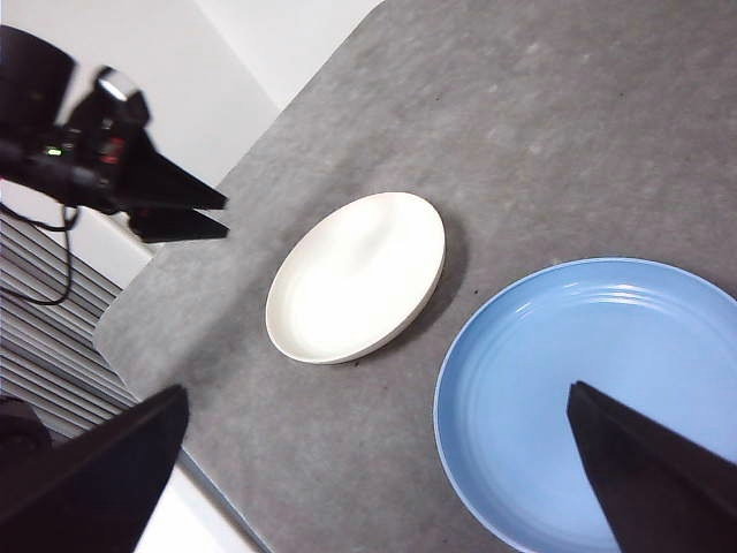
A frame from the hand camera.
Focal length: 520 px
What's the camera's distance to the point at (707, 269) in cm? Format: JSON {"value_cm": 34.6}
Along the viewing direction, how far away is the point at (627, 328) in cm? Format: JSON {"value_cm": 34.6}
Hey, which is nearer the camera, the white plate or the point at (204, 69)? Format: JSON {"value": "white plate"}
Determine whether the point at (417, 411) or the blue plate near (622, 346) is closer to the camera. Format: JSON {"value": "blue plate near (622, 346)"}
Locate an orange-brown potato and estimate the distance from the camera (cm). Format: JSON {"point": null, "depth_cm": null}
